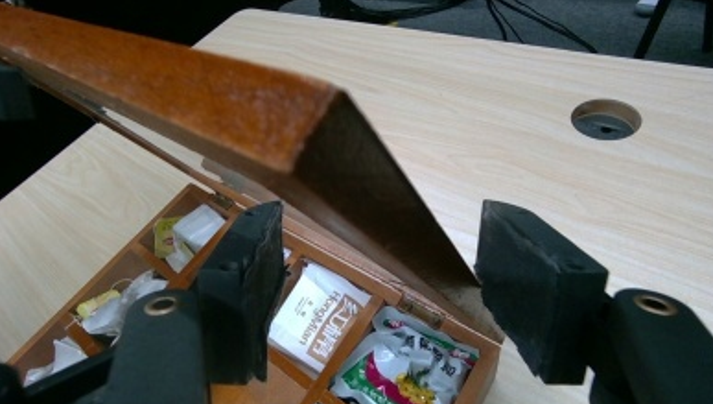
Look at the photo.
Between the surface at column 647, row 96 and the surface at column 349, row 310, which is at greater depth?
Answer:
surface at column 647, row 96
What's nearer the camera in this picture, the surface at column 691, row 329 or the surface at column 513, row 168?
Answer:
surface at column 691, row 329
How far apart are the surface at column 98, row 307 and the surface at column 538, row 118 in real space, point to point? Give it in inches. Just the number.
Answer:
14.6
